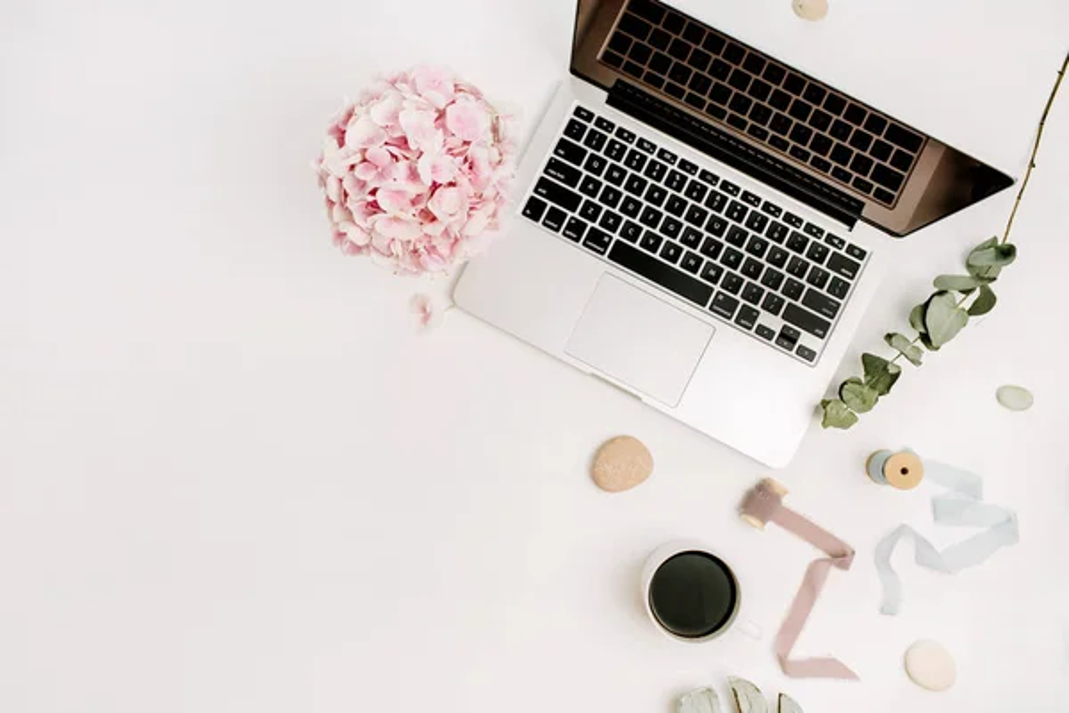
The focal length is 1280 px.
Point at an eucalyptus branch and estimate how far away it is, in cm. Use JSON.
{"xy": [938, 309], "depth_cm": 104.8}
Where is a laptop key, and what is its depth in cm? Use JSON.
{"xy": [661, 273], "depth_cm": 108.0}
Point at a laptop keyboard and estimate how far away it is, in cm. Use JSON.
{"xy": [693, 234], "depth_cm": 107.7}
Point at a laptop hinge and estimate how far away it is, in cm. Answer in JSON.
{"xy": [734, 152], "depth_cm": 107.2}
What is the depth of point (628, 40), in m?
1.05
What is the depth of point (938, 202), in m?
1.04
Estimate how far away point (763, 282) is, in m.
1.07
